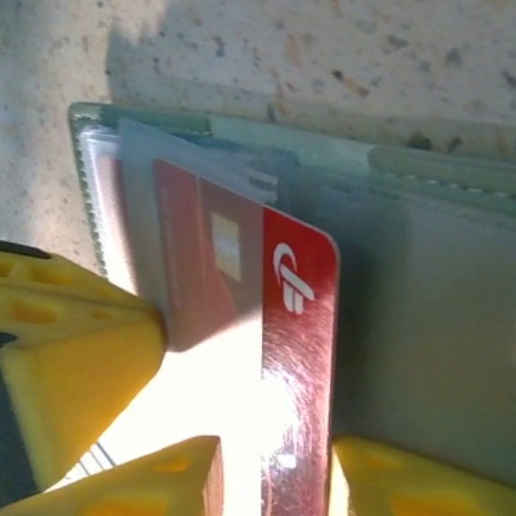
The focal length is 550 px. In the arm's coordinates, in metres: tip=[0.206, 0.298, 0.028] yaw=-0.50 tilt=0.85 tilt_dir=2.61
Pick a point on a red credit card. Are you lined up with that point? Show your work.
Red credit card: pixel (298, 380)
Where the gripper would land if lowered straight down: (295, 448)
Offset right in the image ~ 0.001 m
Offset up in the image ~ 0.015 m
Image right, in the arm's axes = (cos(yaw), sin(yaw)) = (cos(-0.50), sin(-0.50)) = (0.878, -0.479)
Image up, in the arm's axes = (-sin(yaw), cos(yaw)) = (0.479, 0.878)
Move = offset right * image right + offset up * image up = 0.001 * (0.878, -0.479) + 0.015 * (0.479, 0.878) = (0.008, 0.013) m
New position = tip + move = (0.206, 0.298) + (0.008, 0.013) = (0.214, 0.311) m
Length of the move = sqrt(0.008**2 + 0.013**2) = 0.015 m
Lined up (within 0.02 m)? 0.015 < 0.02, so yes
